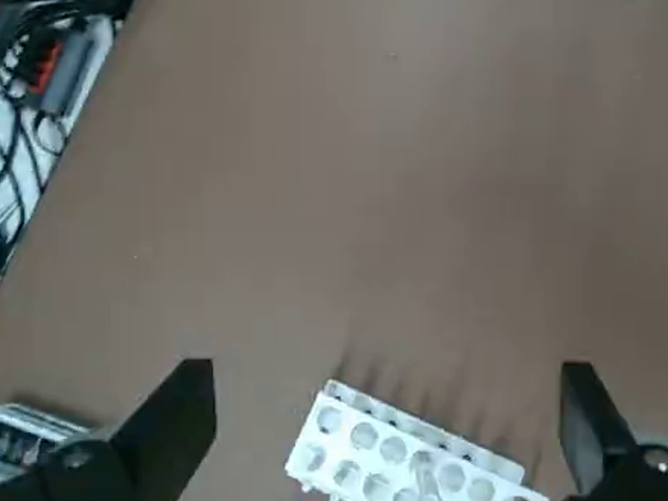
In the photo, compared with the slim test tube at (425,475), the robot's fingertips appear higher.
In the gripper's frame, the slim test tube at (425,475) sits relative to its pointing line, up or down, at 24.7 centimeters down.
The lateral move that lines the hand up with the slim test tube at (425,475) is 0.5 centimeters right.
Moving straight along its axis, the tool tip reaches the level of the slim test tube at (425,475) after 32.1 centimeters.
